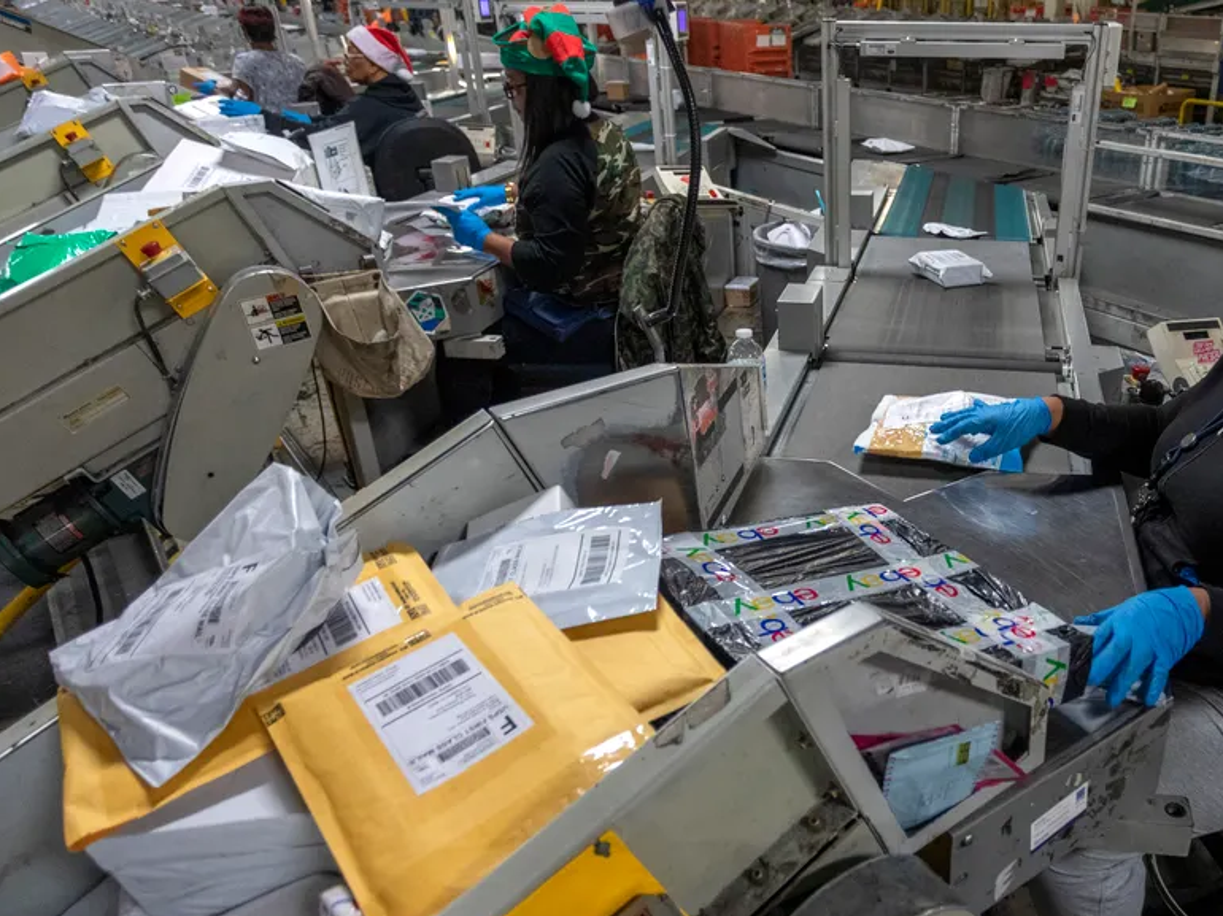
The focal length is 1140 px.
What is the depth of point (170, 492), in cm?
197.3
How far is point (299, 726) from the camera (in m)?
0.999
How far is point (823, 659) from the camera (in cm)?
91.4
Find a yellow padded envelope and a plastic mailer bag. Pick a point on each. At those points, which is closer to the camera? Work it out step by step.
Yellow padded envelope: pixel (448, 751), depth ≈ 97.4 cm
Plastic mailer bag: pixel (871, 572), depth ≈ 129.9 cm
Compare the depths: 97.4 < 129.9
Closer to the camera: yellow padded envelope
